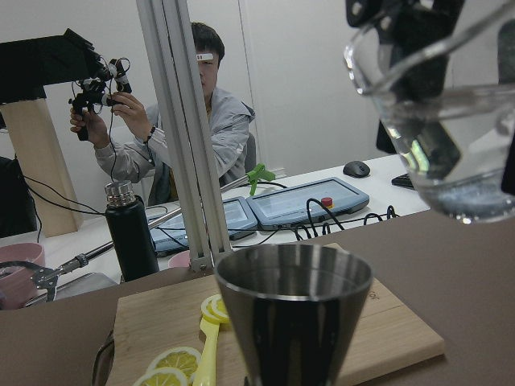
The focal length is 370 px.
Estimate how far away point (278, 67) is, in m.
2.414
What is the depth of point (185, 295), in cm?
50.0
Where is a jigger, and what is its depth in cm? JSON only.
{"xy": [294, 297], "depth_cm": 12.5}
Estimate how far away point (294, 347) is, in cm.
12.6
